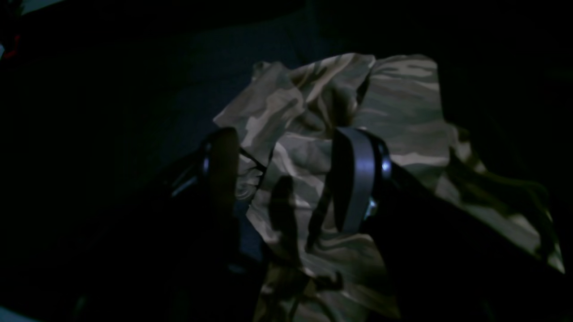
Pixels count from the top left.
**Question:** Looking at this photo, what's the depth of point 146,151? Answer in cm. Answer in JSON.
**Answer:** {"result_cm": 30.7}

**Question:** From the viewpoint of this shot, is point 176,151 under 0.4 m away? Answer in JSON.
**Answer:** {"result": true}

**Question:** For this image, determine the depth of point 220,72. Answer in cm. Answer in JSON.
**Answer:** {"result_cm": 34.3}

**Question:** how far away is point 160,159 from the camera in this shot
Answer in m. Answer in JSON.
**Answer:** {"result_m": 0.304}

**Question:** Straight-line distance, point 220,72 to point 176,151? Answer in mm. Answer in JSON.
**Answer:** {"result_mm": 127}

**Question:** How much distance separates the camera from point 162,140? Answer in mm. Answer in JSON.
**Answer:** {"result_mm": 312}

